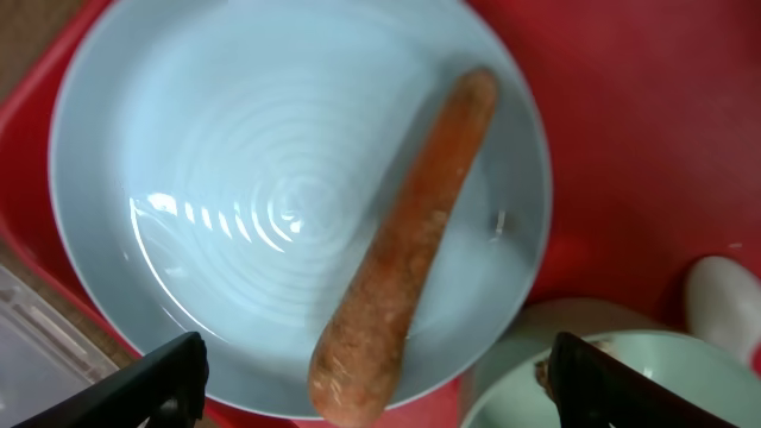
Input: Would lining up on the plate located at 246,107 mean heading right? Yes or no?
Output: no
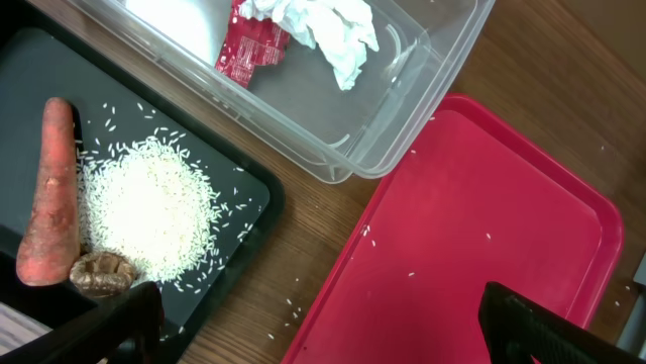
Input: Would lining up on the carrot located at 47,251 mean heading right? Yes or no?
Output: no
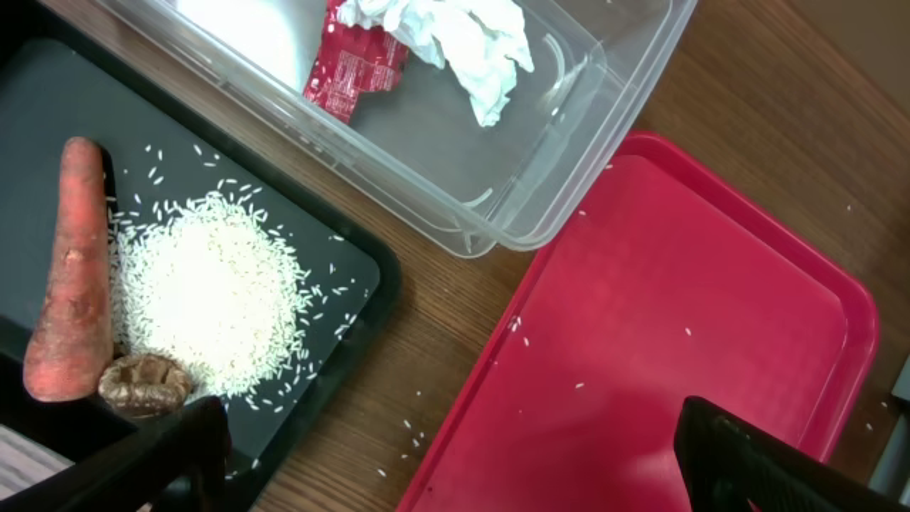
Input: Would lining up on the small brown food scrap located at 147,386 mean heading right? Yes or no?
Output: no
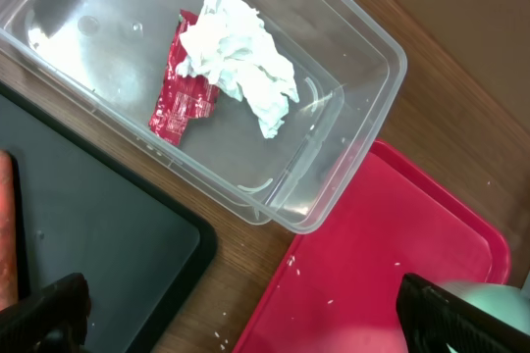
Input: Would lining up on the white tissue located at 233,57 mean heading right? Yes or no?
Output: no
